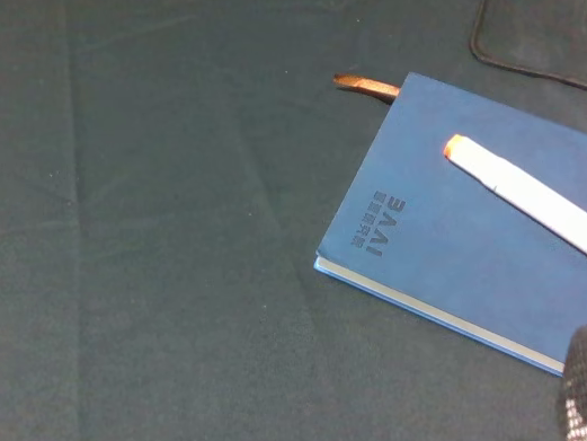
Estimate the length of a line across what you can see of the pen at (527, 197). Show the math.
Actual span ≈ 1.9 cm
Edge pixels: (520, 209), (539, 181)
Apparent span = √((539 − 520)² + (209 − 181)²) = 34 px
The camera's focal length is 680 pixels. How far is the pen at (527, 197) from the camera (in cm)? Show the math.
Depth = focal length × actual span ÷ apparent span = 680 × 1.9 ÷ 34 = 38.0 cm
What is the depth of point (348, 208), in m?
0.392
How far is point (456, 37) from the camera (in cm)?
48.5
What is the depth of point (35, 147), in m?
0.436
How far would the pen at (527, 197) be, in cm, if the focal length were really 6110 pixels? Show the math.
Depth = focal length × actual span ÷ apparent span = 6110 × 1.9 ÷ 34 = 341.4 cm
